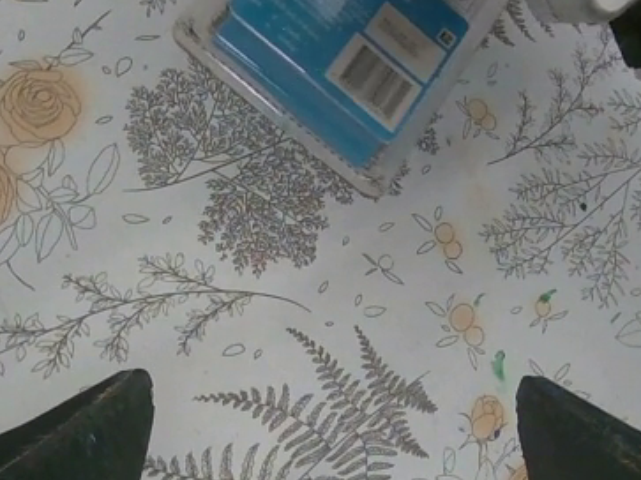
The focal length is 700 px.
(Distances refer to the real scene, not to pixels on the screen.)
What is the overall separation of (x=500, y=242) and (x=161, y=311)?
0.494 feet

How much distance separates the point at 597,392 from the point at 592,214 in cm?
8.4

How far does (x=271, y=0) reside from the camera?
26.5cm

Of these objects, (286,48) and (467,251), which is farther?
(467,251)

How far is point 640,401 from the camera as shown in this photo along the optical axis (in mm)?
318

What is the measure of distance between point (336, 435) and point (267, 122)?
12.5 cm

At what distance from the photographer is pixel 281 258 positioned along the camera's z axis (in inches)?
10.60

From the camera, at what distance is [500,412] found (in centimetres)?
29.0

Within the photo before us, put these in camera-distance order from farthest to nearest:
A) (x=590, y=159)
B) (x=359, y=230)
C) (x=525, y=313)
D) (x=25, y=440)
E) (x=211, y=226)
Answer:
(x=590, y=159) → (x=525, y=313) → (x=359, y=230) → (x=211, y=226) → (x=25, y=440)

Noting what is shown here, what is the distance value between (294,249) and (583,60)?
0.18 metres

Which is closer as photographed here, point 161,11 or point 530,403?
point 530,403

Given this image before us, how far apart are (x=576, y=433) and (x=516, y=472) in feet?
0.64

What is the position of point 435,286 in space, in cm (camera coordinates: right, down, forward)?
(4.8, 2.0, 29.1)

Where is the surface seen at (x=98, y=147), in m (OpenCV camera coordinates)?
(-0.079, -0.033, 0.253)

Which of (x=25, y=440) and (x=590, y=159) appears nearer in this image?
(x=25, y=440)

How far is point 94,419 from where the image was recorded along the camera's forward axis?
0.378ft

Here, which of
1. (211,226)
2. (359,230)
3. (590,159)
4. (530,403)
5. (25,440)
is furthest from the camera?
(590,159)

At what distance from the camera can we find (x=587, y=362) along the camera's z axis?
1.021 ft

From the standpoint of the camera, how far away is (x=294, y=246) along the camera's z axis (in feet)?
0.89

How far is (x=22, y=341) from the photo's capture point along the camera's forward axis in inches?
9.11

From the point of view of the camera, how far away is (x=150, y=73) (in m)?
0.27

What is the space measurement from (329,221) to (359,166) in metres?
0.03

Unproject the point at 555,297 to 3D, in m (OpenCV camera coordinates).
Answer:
(0.107, 0.026, 0.312)
